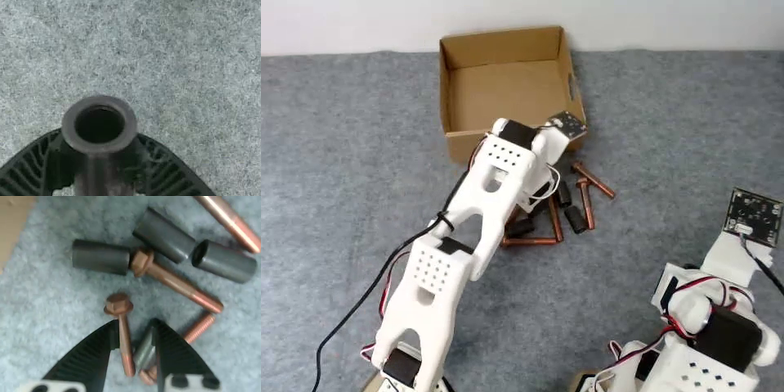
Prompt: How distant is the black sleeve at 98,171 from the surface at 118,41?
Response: 0.144 meters.

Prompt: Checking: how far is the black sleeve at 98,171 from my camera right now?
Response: 0.114 meters.

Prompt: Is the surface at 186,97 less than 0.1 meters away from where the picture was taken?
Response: No.

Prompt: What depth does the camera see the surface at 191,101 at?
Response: 0.249 meters.

